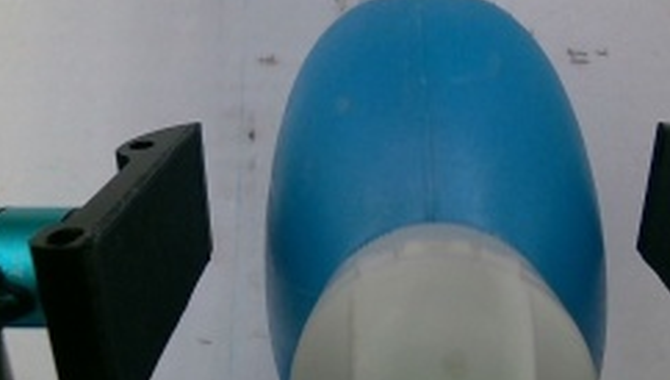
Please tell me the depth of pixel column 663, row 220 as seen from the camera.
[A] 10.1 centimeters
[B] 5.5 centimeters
[A]
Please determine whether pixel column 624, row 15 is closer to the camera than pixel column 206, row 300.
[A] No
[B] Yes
[B]
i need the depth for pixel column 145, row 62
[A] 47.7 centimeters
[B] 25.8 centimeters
[B]
